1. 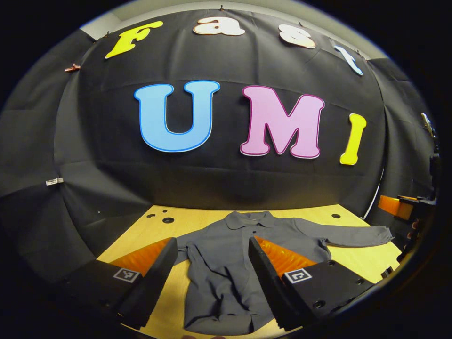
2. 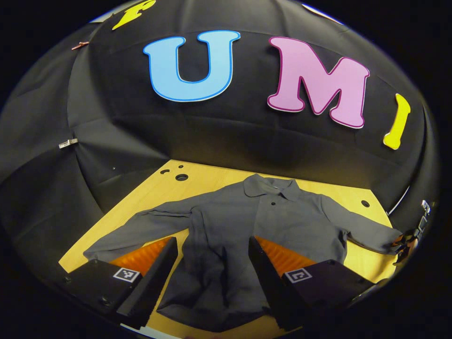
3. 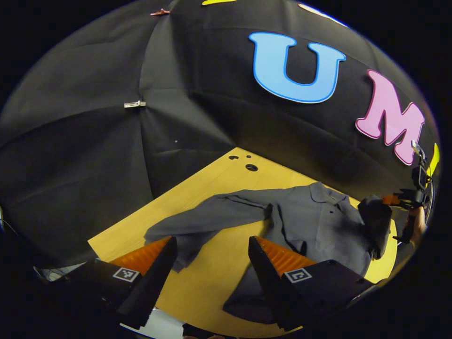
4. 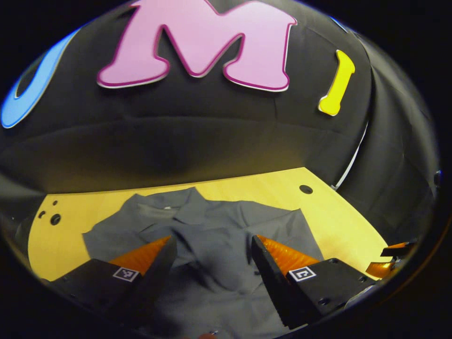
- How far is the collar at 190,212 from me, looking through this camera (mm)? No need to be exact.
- I'd estimate 330 mm.
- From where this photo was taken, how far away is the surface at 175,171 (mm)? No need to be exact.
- 364 mm.
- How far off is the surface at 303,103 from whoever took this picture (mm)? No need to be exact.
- Roughly 303 mm from the viewpoint.
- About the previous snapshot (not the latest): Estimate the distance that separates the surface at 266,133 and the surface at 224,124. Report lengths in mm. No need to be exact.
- Around 211 mm.
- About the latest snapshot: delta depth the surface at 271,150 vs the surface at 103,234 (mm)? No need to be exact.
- Depth difference is 184 mm.
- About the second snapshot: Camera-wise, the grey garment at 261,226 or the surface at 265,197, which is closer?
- It looks like the grey garment at 261,226 is nearer.
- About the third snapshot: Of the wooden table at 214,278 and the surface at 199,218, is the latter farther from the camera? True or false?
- True
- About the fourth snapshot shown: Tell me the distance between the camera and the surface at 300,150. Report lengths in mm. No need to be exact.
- Depth: 454 mm.
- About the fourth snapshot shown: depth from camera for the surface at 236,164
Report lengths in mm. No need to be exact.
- It's roughly 417 mm from the lens.
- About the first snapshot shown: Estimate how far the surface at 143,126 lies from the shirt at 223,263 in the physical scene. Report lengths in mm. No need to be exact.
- 614 mm
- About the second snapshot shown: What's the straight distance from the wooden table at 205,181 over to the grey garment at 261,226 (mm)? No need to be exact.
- I'd say 304 mm.
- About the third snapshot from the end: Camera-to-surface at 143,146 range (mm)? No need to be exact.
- That's 666 mm.
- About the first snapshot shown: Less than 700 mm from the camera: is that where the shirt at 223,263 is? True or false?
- True
